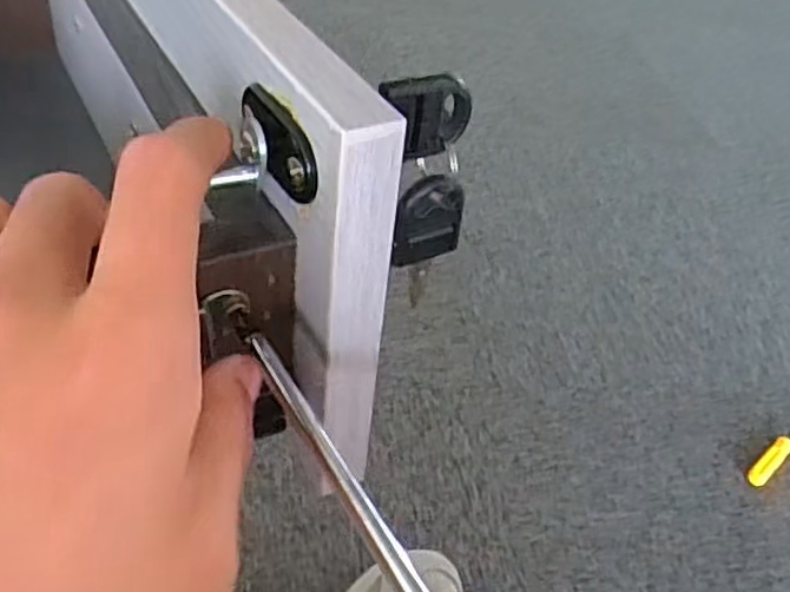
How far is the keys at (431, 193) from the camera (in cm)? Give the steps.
Opposite edges: (395, 80), (412, 307)
True size ≈ 6.8 cm
Size in pixels = √((412 − 395)² + (307 − 80)²) = 228 px
Focal length ≈ 770 px
Depth = focal length × true size / size in pixels = 770 × 6.8 / 228 = 23.0 cm
